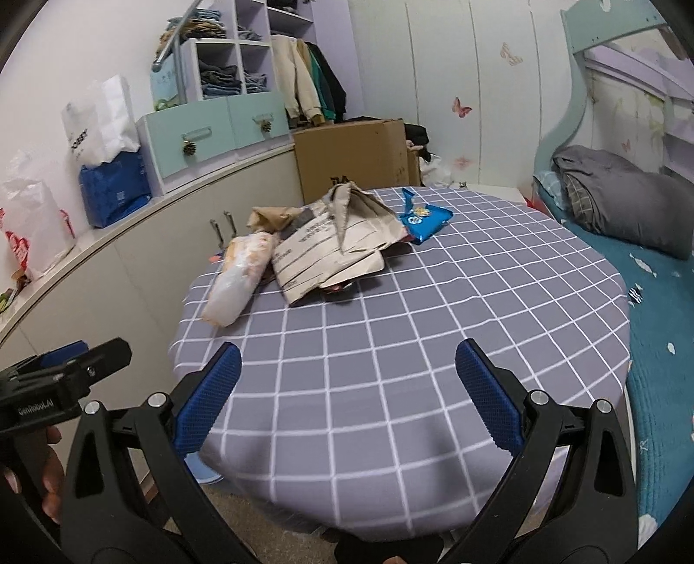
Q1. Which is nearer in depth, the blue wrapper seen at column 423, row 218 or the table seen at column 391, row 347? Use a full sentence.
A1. Of the table seen at column 391, row 347 and the blue wrapper seen at column 423, row 218, the one nearer the lens is the table.

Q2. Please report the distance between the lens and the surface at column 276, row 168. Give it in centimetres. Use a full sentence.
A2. The surface at column 276, row 168 has a depth from the camera of 107.7 centimetres.

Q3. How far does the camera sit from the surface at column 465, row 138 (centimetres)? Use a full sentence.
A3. The depth of the surface at column 465, row 138 is 141.0 centimetres.

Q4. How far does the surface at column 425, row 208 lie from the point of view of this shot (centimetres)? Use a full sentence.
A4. The surface at column 425, row 208 sits 38.2 centimetres from the camera.

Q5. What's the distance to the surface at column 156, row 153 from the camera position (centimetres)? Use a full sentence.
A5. The surface at column 156, row 153 sits 65.0 centimetres from the camera.

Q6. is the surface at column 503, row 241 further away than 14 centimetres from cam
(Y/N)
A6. Y

